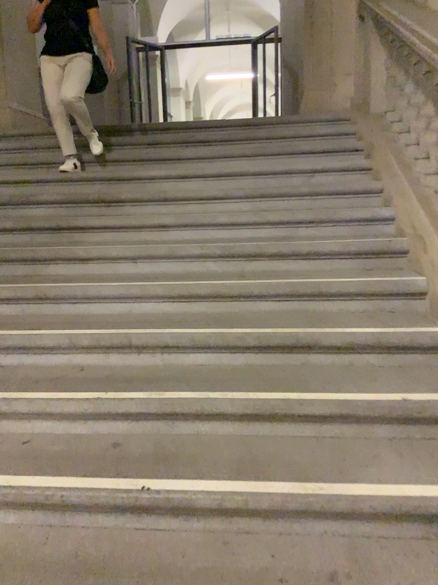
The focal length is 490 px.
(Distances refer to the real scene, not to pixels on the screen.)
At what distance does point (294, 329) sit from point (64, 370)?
0.99 m

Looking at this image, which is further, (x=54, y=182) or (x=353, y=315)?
(x=54, y=182)

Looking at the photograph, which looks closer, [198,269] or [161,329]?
[161,329]

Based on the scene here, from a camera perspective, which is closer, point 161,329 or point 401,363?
point 401,363

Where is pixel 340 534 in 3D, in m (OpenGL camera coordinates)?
(0.36, -0.73, -1.43)

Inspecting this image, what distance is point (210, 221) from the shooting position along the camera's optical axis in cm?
296

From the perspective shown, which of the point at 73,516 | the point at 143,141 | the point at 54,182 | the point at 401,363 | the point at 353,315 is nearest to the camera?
the point at 73,516

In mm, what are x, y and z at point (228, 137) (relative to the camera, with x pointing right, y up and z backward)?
(84, 1248, -4074)

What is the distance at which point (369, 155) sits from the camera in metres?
3.49

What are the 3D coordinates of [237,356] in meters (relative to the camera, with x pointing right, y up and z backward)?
(0.08, -0.29, -2.02)

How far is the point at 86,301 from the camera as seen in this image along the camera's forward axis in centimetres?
239

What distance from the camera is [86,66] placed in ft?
11.3

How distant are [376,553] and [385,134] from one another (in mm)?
2748

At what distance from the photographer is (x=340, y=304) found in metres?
2.22

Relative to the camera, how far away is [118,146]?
4.03 metres

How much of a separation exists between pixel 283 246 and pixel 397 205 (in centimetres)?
70

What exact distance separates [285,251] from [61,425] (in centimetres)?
142

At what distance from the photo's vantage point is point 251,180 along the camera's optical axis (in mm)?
3451

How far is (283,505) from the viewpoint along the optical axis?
4.67 ft

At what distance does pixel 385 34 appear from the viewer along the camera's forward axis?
3.06 m

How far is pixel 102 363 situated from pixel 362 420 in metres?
1.07

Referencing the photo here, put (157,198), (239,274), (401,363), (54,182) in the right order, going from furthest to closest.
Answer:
(54,182) > (157,198) > (239,274) > (401,363)

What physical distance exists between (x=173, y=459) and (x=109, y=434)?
0.29m
